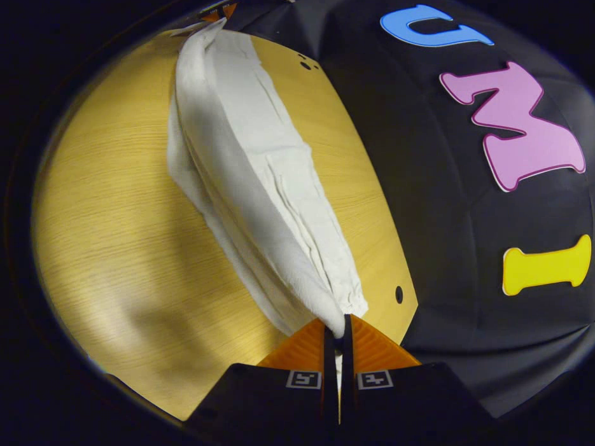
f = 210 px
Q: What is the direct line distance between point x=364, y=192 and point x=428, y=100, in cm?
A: 34.5
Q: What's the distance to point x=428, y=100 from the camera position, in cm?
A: 35.4
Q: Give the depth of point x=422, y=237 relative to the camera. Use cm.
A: 52.8
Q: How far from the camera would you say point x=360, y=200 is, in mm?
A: 458
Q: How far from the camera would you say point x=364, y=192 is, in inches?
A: 19.2
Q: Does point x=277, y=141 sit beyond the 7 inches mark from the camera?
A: Yes.
